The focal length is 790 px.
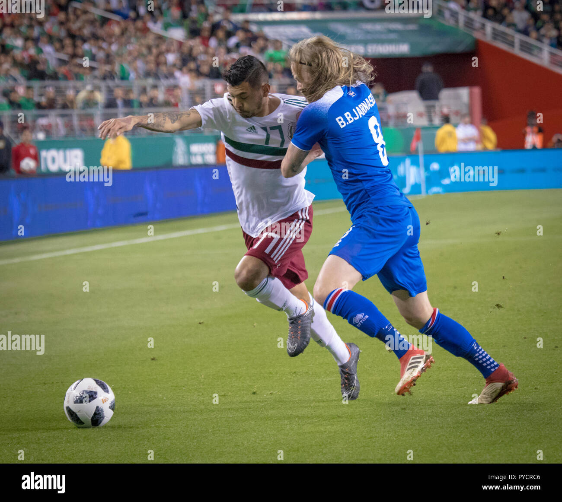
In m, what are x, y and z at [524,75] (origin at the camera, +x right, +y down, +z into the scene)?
(9.88, -7.14, 32.03)

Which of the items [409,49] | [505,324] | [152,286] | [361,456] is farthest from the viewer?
[409,49]

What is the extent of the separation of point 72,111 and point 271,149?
46.8 ft

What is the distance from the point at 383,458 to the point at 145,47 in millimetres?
21743

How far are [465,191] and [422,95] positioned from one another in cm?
609

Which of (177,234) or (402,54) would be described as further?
(402,54)

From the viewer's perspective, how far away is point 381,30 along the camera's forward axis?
108 ft

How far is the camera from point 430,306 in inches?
188

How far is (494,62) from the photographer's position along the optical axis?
32719mm

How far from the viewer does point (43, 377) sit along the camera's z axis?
6164mm

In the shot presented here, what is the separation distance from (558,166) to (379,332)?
58.5ft

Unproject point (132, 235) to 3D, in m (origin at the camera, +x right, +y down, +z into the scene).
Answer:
(-2.79, -0.30, 14.87)

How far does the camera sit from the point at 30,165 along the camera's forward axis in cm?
1667

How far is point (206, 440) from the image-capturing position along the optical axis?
14.5 feet

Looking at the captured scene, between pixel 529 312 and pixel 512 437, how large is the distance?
11.8 feet

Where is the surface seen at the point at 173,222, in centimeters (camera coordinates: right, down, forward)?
(-229, -61, 1681)

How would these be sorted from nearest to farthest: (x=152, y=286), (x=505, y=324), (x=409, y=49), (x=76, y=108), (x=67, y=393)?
1. (x=67, y=393)
2. (x=505, y=324)
3. (x=152, y=286)
4. (x=76, y=108)
5. (x=409, y=49)

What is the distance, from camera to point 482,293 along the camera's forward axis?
8.70 meters

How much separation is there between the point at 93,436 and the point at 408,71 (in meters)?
32.2

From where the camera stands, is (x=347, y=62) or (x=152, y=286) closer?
(x=347, y=62)

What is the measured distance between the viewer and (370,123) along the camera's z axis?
4680 millimetres

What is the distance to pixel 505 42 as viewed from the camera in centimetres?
3234

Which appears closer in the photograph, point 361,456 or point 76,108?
point 361,456
